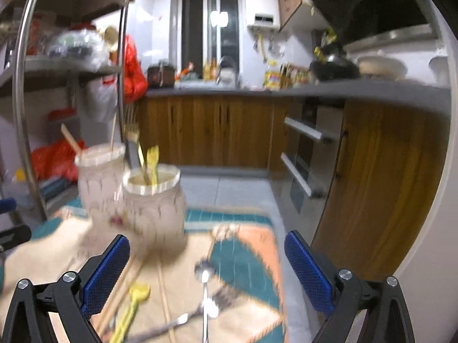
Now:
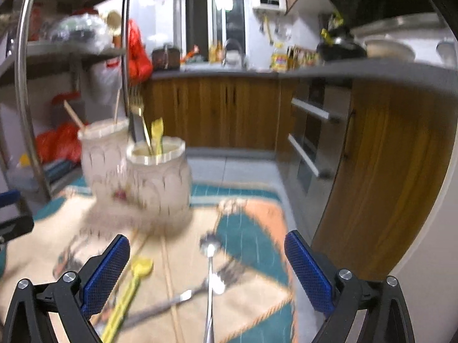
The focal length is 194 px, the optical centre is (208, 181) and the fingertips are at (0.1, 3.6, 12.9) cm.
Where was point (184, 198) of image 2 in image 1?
[179, 226]
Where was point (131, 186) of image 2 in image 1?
[127, 213]
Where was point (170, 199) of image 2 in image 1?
[165, 227]
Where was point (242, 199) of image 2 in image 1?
[235, 224]
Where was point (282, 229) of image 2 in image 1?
[274, 253]
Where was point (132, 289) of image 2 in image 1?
[131, 313]
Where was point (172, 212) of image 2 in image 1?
[168, 239]
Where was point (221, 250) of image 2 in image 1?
[215, 276]
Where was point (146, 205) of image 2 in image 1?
[143, 232]
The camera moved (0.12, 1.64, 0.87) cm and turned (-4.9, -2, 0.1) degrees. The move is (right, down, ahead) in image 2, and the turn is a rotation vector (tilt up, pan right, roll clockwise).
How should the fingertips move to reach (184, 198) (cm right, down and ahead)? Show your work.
In image 1: (179, 226)
Lens distortion: small
With the camera's turn undone = (179, 226) rotated by (4.9, 2, -0.1) degrees = (186, 209)
Shift in y = 209 - 198 = 11 px
Pixels from centre = 209 - 181 = 28 px
Depth = (focal length * move down - pixels from centre * move ahead) / shift = (194 * 1.64 - 28 * 0.87) / 11 = (318.16 - 24.36) / 11 = 293.8 / 11 = 26.7 cm
Right of the camera = (x - centre x) * depth / focal length = (184 - 208) * 26.7 / 194 = -3.3 cm
Down from the camera = (y - centre y) * depth / focal length = (198 - 181) * 26.7 / 194 = 2.3 cm
Offset = (right, down, depth) - fingertips = (-3.3, 2.3, 26.7) - (0.1, 3.6, 12.9) = (-3.4, -1.3, 13.8) cm
Would closing now pinch that exact spot? no
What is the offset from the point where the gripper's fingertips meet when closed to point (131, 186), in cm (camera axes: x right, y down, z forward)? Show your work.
In image 1: (127, 213)
Lens distortion: too large to triangulate
Depth ≈ 23.9 cm
Right of the camera ≈ -10.1 cm
Down from the camera ≈ 0.7 cm
Offset = (right, down, depth) - fingertips = (-10.1, 0.7, 23.9) - (0.1, 3.6, 12.9) = (-10.2, -2.9, 11.0) cm
Would closing now pinch that exact spot? no
